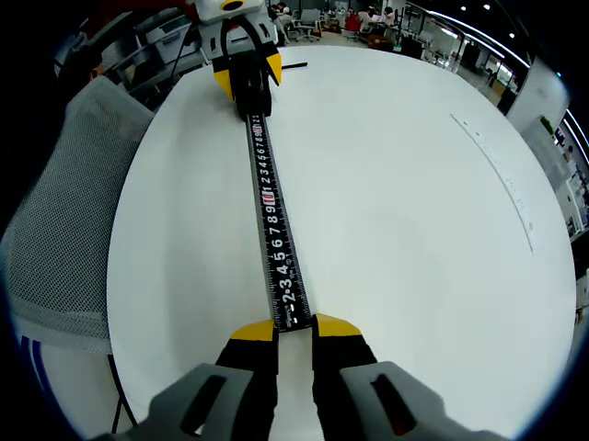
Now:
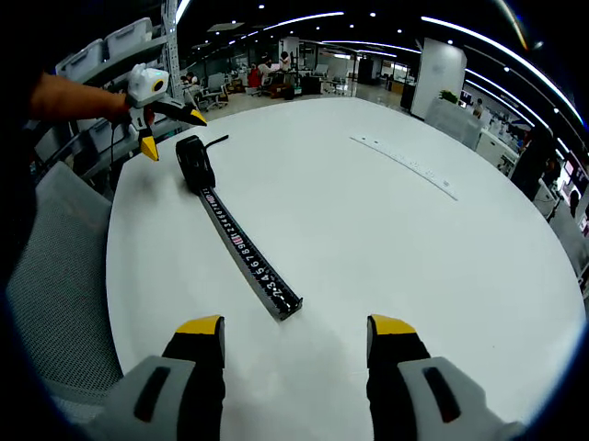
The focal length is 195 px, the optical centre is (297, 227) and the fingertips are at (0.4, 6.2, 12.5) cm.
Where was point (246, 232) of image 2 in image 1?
[282, 191]
